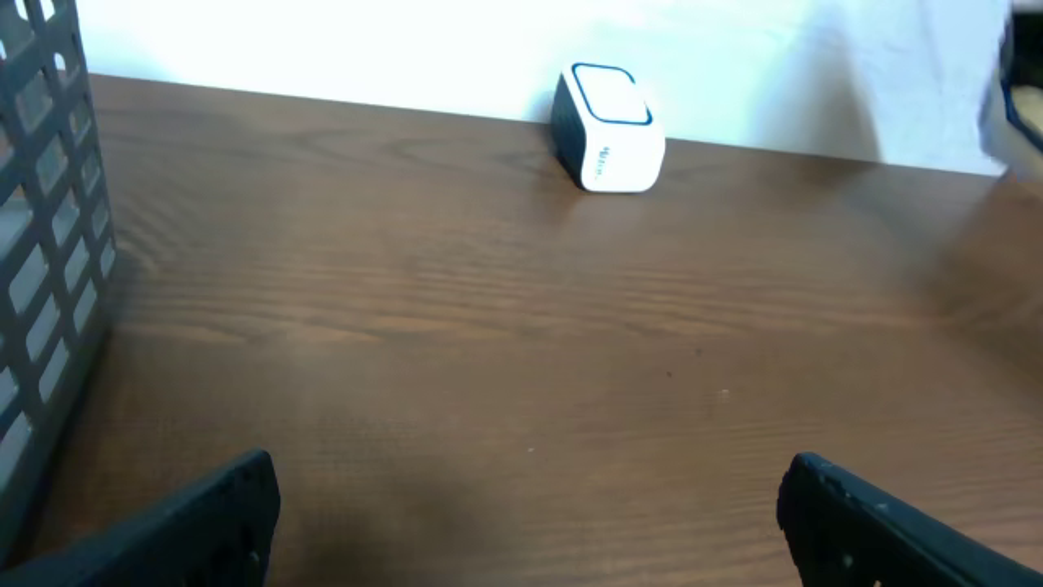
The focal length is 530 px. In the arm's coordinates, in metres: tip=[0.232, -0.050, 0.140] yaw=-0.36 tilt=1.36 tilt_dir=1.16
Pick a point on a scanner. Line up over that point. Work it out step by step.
Scanner: at (607, 127)
Where the gripper would land: below the image
Offset right in the image ≈ 0.094 m
Offset up in the image ≈ 0.415 m
Image right, in the arm's axes = (cos(yaw), sin(yaw)) = (cos(-0.36), sin(-0.36)) = (0.936, -0.352)
Image up, in the arm's axes = (-sin(yaw), cos(yaw)) = (0.352, 0.936)
Move = offset right × image right + offset up × image up = 0.094 × (0.936, -0.352) + 0.415 × (0.352, 0.936) = (0.234, 0.355) m
New position = tip + move = (0.232, -0.050) + (0.234, 0.355) = (0.466, 0.305) m
Distance to move = √(0.234² + 0.355²) = 0.425 m
Already lined up (within 0.02 m)? 0.425 ≥ 0.02, so no
